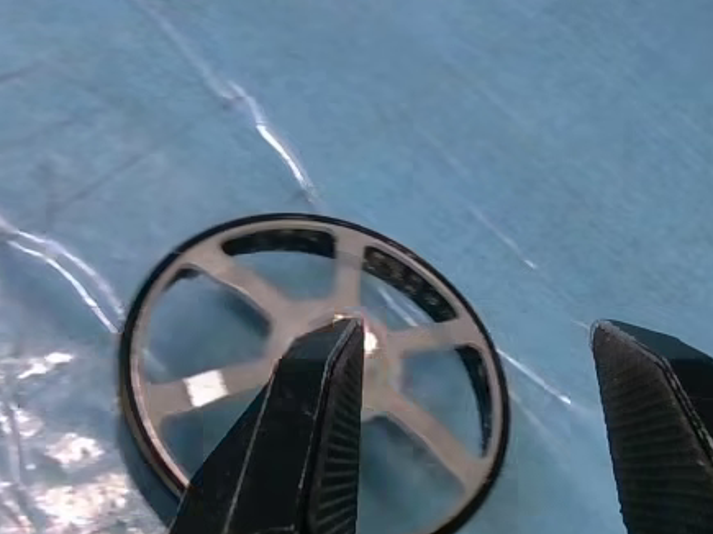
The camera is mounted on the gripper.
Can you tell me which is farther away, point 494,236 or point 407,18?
Point 407,18, by depth.
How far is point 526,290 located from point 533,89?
It's about 8 cm.
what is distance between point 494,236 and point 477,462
That's roughly 7 cm.
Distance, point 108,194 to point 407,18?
Estimated: 12 cm.
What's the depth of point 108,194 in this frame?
About 17 cm.
